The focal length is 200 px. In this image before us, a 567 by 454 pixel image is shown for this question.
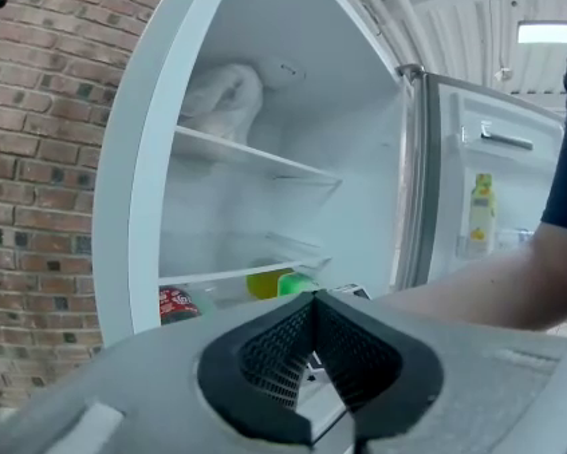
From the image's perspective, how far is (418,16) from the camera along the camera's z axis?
3.080 ft

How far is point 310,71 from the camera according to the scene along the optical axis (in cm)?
34.6

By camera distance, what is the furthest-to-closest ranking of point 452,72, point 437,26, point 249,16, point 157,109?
point 452,72 > point 437,26 > point 249,16 > point 157,109

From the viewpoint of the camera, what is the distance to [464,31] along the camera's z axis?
866 millimetres

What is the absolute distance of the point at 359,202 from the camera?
1.483 feet

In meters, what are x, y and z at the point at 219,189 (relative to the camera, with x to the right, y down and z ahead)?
(-0.189, -0.105, 0.580)

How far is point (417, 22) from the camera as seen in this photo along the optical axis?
0.928 m

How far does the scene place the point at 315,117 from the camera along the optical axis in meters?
0.538

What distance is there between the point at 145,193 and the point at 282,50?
36.2 centimetres

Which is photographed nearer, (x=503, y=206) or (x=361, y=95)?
(x=503, y=206)

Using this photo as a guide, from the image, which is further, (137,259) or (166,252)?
(166,252)

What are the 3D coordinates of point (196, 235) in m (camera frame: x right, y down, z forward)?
(-0.243, 0.026, 0.563)

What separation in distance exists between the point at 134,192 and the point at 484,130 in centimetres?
56.2

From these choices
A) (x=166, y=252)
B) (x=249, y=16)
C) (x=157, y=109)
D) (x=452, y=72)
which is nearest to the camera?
(x=157, y=109)

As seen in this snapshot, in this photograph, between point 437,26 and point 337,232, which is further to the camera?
point 437,26

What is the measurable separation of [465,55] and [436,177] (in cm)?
247.2

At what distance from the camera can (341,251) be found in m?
0.496

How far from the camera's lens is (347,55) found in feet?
0.918

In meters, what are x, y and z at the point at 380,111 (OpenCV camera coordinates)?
(0.225, -0.274, 0.395)

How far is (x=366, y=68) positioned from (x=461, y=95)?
226mm

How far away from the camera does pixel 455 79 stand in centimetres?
27.6

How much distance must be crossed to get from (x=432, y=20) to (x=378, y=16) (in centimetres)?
66.2

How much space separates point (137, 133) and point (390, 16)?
6.419 feet
